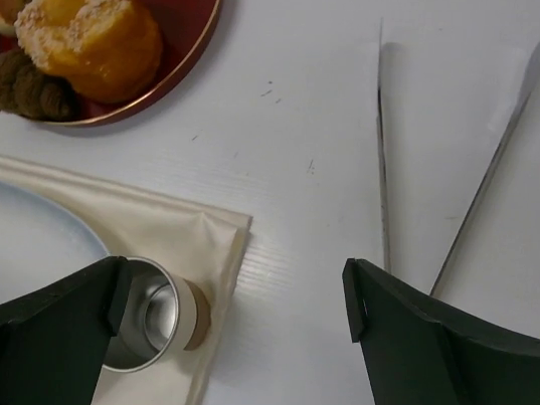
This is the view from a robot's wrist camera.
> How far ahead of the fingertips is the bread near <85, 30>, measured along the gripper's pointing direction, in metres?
Roughly 0.253 metres.
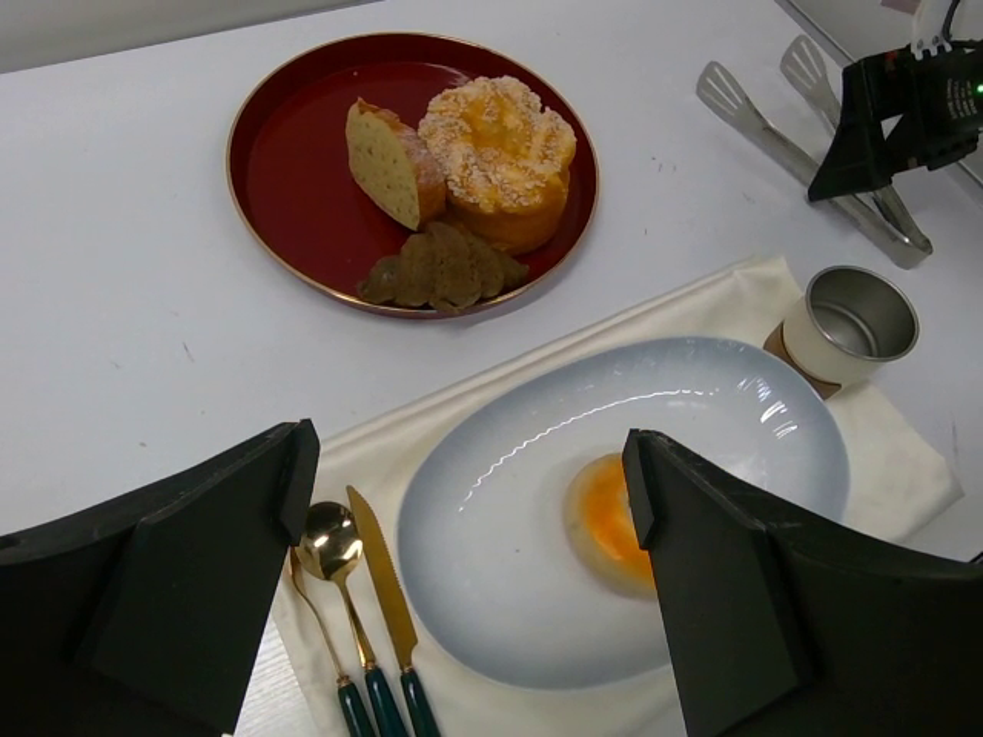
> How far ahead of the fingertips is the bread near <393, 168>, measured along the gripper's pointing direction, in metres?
Roughly 0.303 metres.
